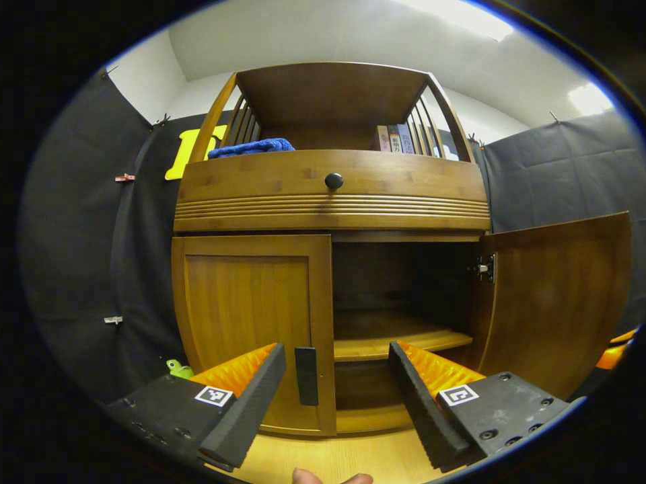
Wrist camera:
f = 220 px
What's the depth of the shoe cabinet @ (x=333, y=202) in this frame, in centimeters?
31.1

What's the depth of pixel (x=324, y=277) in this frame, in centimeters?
30.4

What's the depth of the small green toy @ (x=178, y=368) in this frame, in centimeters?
40.0

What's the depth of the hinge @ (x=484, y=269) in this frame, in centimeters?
28.0

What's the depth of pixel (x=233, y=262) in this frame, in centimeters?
30.9

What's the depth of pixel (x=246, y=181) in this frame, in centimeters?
32.0

